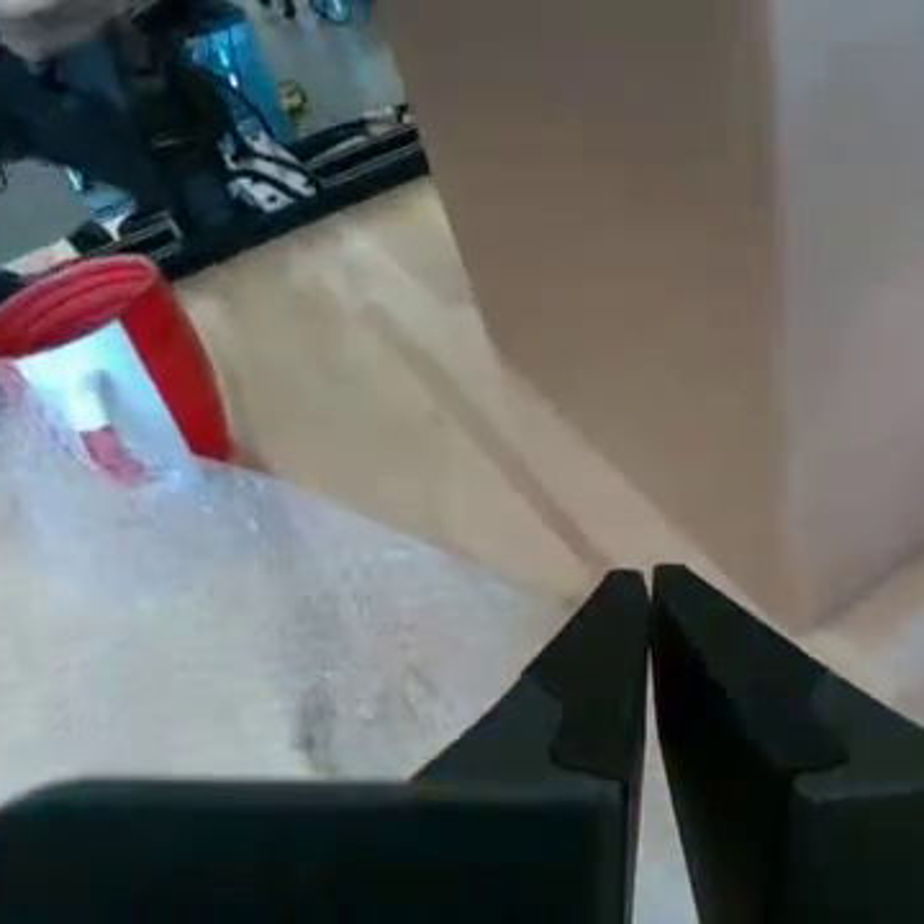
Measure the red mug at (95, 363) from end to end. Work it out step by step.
Physical size ≈ 10.8 cm
Opposite edges: (50, 273), (148, 468)
Apparent size = sqrt((148 - 50)^2 + (468 - 273)^2) = 218 px
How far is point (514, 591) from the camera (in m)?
0.348
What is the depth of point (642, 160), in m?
0.230
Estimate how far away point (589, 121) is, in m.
0.244
